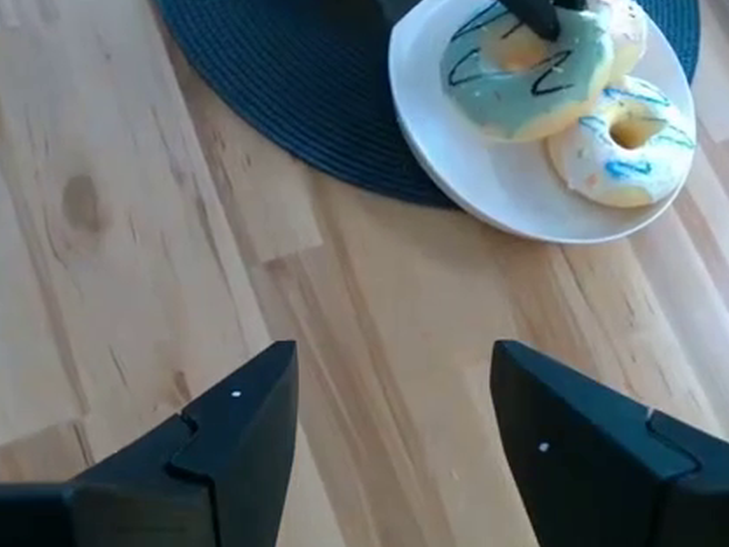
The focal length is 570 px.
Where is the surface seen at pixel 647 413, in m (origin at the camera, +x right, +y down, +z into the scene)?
(0.037, 0.018, 0.075)

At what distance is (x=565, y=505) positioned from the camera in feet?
0.260

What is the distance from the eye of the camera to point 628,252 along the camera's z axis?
34.5 cm

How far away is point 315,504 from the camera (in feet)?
0.876

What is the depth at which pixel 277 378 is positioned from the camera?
86mm

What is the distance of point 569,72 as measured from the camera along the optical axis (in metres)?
0.282

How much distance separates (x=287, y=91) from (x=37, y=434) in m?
0.214

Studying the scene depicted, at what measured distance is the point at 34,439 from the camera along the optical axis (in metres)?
0.247

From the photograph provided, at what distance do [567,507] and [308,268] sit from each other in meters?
0.228

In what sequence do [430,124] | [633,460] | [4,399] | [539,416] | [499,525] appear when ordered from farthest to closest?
[430,124], [499,525], [4,399], [539,416], [633,460]

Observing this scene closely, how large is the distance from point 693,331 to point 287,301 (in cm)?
24.1

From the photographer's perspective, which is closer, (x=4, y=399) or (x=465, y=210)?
(x=4, y=399)

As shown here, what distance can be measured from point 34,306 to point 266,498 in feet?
0.754

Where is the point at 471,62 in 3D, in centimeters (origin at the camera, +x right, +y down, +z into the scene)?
(5.6, -11.2, 29.8)

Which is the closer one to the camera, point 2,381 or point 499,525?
point 2,381

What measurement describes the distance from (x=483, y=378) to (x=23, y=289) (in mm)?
232

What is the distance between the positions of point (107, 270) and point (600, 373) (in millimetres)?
267

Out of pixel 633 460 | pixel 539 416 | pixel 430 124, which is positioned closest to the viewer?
pixel 633 460

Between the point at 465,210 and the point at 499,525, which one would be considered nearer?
the point at 499,525

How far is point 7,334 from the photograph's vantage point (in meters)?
0.256

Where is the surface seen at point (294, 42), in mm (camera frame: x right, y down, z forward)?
(-41, -135, 329)

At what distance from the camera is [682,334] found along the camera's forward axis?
33.8 centimetres

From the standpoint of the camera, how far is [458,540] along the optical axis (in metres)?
0.278
